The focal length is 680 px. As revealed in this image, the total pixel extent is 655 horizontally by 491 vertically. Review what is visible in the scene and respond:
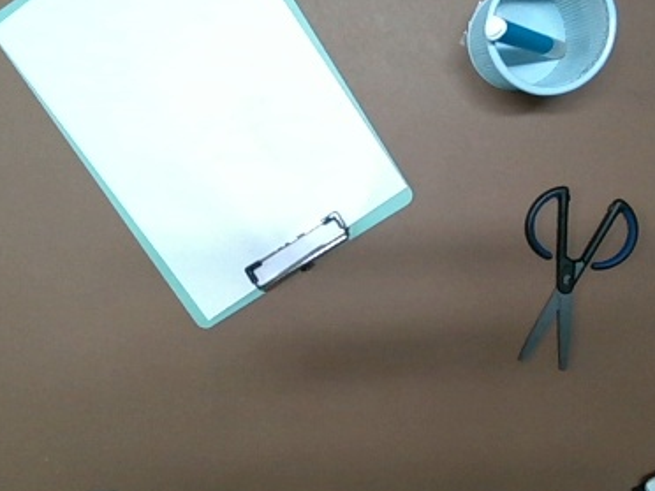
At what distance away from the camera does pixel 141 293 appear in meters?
0.609

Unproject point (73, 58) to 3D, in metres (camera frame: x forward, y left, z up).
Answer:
(0.575, 0.207, 0.152)

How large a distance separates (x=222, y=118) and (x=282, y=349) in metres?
0.207

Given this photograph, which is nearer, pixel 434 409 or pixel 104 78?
pixel 104 78

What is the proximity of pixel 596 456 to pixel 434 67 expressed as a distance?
1.258ft

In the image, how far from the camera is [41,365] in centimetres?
62.6

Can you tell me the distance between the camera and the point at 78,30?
1.871 ft

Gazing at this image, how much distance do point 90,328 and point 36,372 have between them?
0.068 m

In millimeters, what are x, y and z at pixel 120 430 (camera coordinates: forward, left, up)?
(634, 190, -171)

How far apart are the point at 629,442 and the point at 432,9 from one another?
42.6cm

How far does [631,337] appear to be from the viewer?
591 mm

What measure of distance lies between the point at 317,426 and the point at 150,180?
0.868 feet

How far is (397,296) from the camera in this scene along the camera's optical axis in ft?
1.959

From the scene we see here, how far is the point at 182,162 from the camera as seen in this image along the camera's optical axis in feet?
1.917

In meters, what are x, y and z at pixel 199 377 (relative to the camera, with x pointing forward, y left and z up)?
(0.620, 0.114, -0.120)

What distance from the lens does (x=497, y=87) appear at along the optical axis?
0.553 metres

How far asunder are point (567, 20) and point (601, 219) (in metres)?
0.168

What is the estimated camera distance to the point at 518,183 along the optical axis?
0.574m

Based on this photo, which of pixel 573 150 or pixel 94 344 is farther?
pixel 94 344

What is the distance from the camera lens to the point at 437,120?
56.8cm
